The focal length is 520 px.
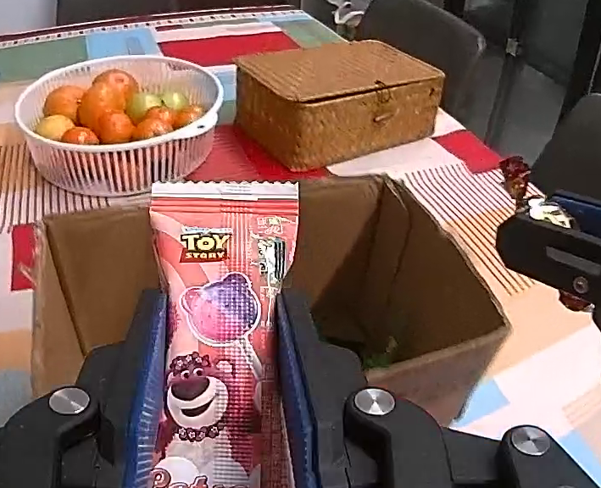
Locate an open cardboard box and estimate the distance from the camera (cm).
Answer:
(431,275), 32.7 cm

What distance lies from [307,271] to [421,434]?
0.307 metres

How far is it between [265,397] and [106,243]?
227mm

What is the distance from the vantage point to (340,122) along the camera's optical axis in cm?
60.4

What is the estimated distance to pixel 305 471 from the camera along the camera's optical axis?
76mm

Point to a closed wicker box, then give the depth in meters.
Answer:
(342, 102), 0.587 meters

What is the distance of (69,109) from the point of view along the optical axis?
23.45 inches

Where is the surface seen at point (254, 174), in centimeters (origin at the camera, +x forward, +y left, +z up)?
(60.8, 5.4, 8.2)

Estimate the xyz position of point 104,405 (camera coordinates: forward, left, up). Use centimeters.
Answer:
(8.0, 3.2, -2.8)

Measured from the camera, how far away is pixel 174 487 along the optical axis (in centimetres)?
9.6

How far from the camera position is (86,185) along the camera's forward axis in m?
0.533

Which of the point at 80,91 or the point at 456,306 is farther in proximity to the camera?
the point at 80,91

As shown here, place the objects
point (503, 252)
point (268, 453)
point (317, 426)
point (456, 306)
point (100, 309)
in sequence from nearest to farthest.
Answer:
point (317, 426) → point (268, 453) → point (503, 252) → point (456, 306) → point (100, 309)

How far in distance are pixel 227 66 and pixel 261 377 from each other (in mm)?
823

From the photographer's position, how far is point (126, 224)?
0.302 meters

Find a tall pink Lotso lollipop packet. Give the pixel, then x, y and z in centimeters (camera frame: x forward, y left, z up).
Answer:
[219, 411], at (10.8, 1.6, -3.6)

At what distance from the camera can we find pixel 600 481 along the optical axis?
0.334m

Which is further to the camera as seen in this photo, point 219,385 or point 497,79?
point 497,79

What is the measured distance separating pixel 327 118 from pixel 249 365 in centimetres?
50.5

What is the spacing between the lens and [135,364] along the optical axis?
0.091 m
